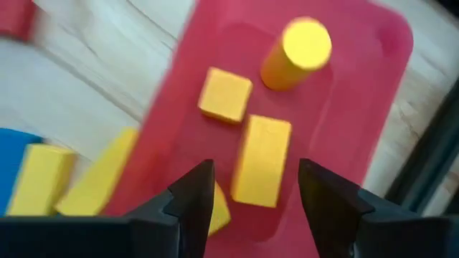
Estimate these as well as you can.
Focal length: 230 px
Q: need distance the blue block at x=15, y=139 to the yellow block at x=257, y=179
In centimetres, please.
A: About 17.0 cm, straight-line.
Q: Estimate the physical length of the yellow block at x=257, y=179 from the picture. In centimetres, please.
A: close to 5.8 cm
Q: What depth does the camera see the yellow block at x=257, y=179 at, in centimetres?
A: 15.3 cm, roughly.
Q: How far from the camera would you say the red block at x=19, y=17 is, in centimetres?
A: That's 16.6 cm.
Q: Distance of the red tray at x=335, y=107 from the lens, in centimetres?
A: It's about 19.5 cm away.
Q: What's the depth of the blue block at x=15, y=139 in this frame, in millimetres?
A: It's roughly 162 mm from the lens.
